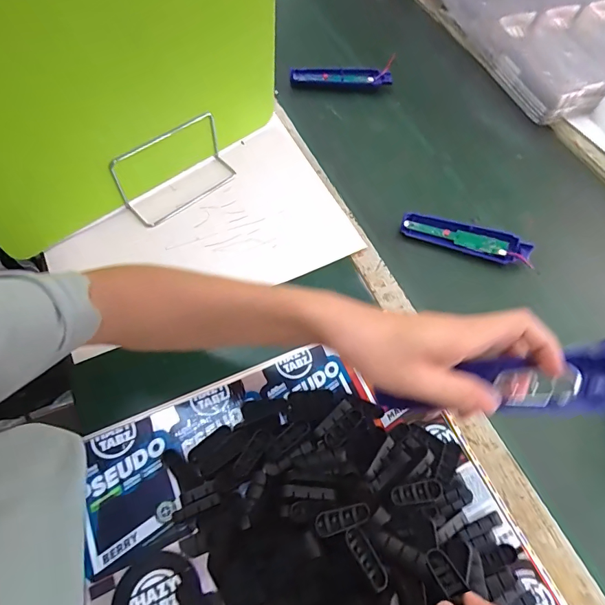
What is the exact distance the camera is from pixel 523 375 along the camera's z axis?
28.5 centimetres

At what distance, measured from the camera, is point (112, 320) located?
1.090ft

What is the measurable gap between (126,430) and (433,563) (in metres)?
0.291

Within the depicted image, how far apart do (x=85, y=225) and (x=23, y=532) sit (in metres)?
0.339

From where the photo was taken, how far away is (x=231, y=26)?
0.358m

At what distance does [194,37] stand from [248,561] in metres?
0.448

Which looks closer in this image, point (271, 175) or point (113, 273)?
point (113, 273)

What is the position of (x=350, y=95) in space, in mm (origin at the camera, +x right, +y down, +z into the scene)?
(83, -356, 691)

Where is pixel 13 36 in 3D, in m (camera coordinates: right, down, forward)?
(-0.175, -0.161, 0.243)

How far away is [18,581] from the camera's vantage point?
0.306 metres

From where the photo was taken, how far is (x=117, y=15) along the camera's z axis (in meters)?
0.295

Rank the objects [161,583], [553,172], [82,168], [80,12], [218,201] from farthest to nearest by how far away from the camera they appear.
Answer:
[553,172], [218,201], [82,168], [161,583], [80,12]

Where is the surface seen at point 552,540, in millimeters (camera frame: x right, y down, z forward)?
(239, 227, 384)

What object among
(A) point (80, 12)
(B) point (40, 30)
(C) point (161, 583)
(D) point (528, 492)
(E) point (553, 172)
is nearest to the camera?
(B) point (40, 30)

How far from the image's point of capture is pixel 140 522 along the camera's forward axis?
0.358 m

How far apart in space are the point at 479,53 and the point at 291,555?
2.843ft

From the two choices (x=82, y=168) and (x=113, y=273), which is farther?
(x=82, y=168)

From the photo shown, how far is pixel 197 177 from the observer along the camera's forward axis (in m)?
0.562

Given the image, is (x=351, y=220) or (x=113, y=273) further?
(x=351, y=220)

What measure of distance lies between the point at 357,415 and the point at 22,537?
296 mm

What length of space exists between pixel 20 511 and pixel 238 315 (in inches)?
9.17

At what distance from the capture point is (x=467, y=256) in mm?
550

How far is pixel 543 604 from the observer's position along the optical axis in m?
0.352
